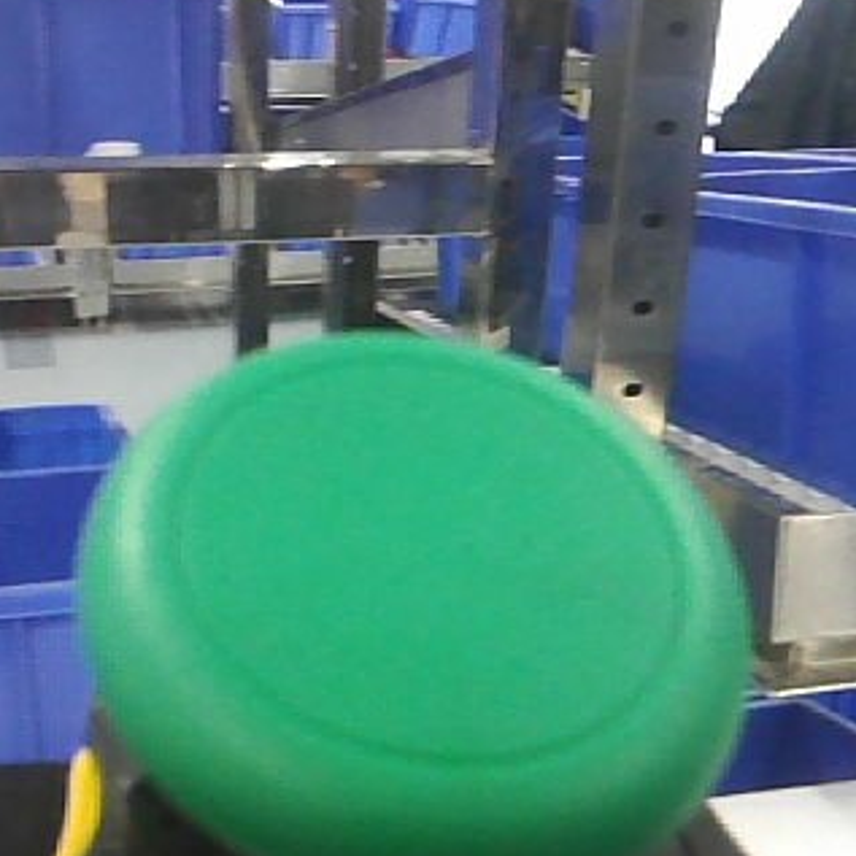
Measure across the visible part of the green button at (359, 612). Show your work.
Physical size: about 4.0 cm
Opposite edges: (83, 557), (742, 689)
Size in the image = sqrt((742 - 83)^2 + (689 - 557)^2) = 672 px
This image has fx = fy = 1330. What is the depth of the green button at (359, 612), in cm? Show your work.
Depth = focal length * physical size / size in the image = 1330 * 4.0 / 672 = 7.9 cm
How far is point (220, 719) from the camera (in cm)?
7.3
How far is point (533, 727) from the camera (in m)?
0.074
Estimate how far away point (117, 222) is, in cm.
63.8
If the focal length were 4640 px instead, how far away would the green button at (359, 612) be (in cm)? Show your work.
Depth = focal length * physical size / size in the image = 4640 * 4.0 / 672 = 27.6 cm
